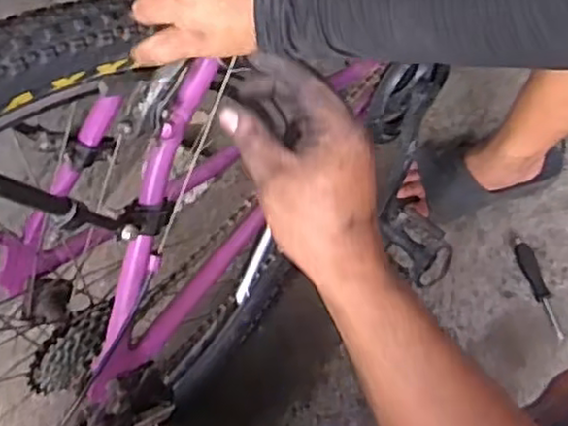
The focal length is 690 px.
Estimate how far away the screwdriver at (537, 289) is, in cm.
97.5
